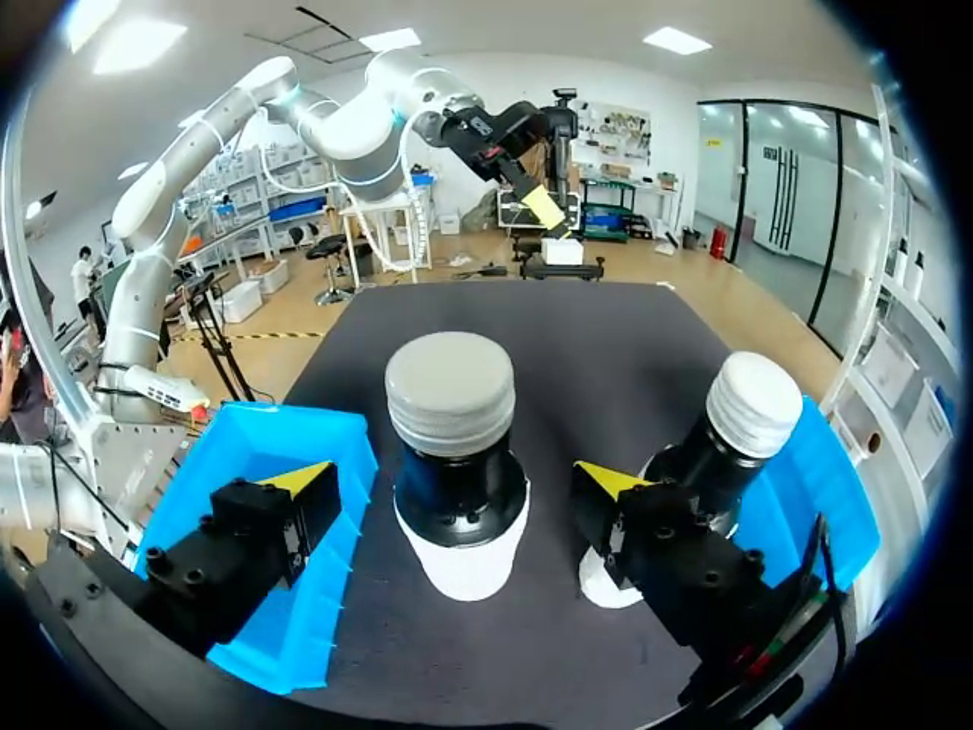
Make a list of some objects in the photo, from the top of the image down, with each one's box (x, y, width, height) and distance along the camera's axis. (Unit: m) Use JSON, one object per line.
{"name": "white storage box", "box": [298, 163, 26, 24], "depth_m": 3.198}
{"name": "white storage box", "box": [272, 170, 29, 20], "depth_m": 3.230}
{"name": "blue plastic bin", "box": [268, 196, 57, 26], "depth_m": 3.398}
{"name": "white storage box", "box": [439, 214, 22, 20], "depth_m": 3.722}
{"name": "red fire extinguisher", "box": [710, 227, 17, 33], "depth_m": 3.013}
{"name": "black stool", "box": [306, 234, 47, 72], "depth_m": 2.205}
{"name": "white storage box", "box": [541, 237, 43, 28], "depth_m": 2.285}
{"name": "white storage box", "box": [249, 260, 40, 35], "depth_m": 2.541}
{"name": "white storage box", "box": [217, 281, 46, 43], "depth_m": 2.169}

